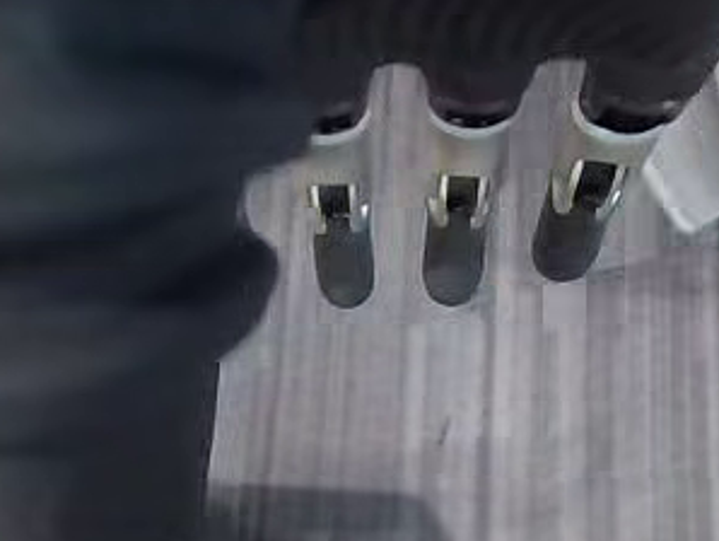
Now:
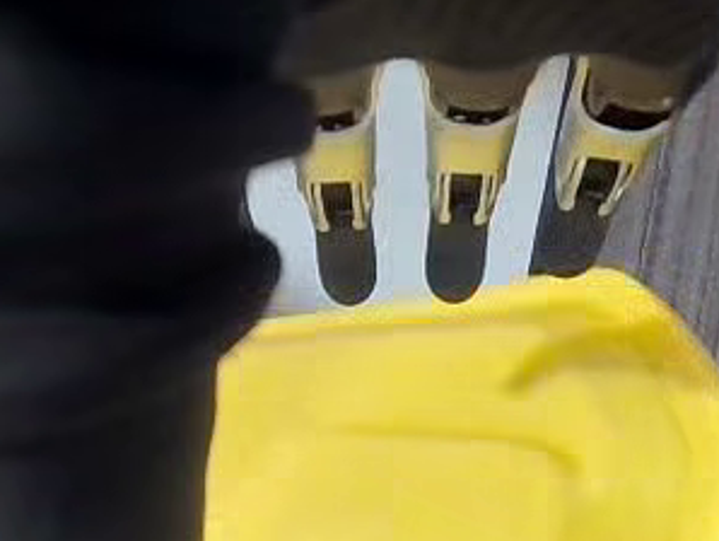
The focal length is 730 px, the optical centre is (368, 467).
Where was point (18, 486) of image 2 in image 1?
on the gripper
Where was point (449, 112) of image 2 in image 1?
on the gripper
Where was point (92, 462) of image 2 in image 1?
on the gripper
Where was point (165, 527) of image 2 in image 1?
on the gripper
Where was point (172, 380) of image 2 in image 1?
on the gripper
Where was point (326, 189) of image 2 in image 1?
on the gripper
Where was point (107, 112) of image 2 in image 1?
on the gripper
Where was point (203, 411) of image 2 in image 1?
on the gripper
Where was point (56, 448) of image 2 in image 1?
on the gripper
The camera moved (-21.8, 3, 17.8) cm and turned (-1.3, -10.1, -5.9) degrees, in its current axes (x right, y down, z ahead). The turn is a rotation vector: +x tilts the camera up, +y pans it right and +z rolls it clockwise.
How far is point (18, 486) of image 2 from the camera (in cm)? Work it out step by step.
Match in image 1: it moves with the camera, so can't triangulate
Depth ≈ 5.2 cm
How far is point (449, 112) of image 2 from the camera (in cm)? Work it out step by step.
Match in image 1: it moves with the camera, so can't triangulate
Depth ≈ 11.7 cm
